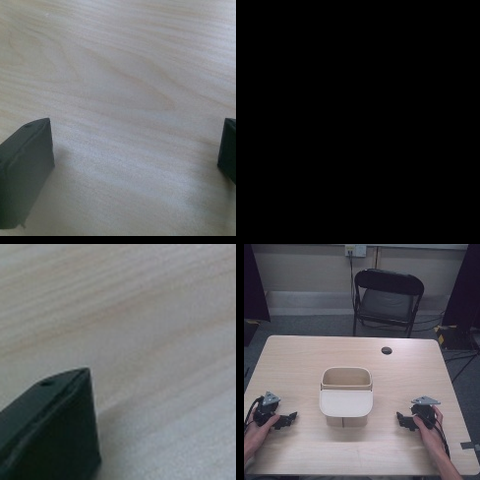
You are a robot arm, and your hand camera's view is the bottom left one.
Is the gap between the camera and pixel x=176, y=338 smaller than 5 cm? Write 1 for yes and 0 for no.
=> 0
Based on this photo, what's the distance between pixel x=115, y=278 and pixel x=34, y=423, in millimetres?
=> 72 mm
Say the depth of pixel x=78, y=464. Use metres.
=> 0.082 m
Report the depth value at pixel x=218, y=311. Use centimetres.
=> 11.7 cm
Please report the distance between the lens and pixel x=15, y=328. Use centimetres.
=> 13.0 cm
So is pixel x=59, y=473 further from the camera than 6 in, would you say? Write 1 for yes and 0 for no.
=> 0
